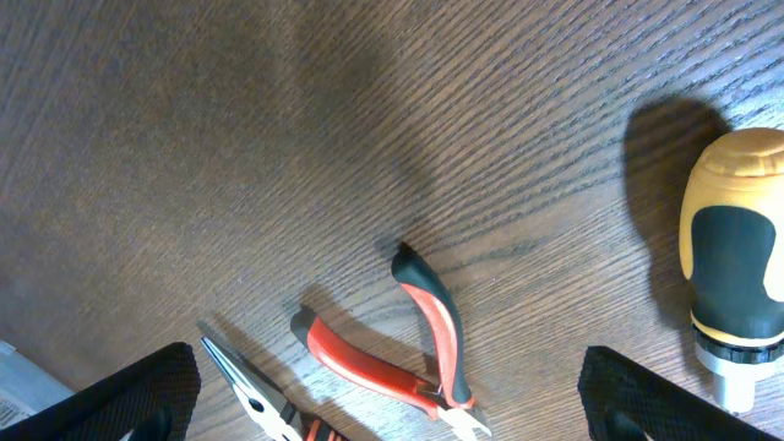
> Using the camera on the wrist, should the hand be nudged up or down to point right at the pliers near column 445, row 402? Use a full sentence.
Judging by the wrist camera, the tool tip reaches alignment with the pliers near column 445, row 402 by moving down.
> Are the gripper fingertips closer than 60 mm to the screwdriver near column 733, row 197?
no
> How much approach distance remains between the fingertips and the pliers near column 445, row 402? I need it in mm. Use a full sentence.
Ignoring sideways offset, the pliers near column 445, row 402 are ahead of the fingertips along the tool axis by 60 mm.
> In order to align with the pliers near column 445, row 402, should the arm translate left or right? Use a full sentence.
In the photo, the pliers near column 445, row 402 are found to the right of the gripper.
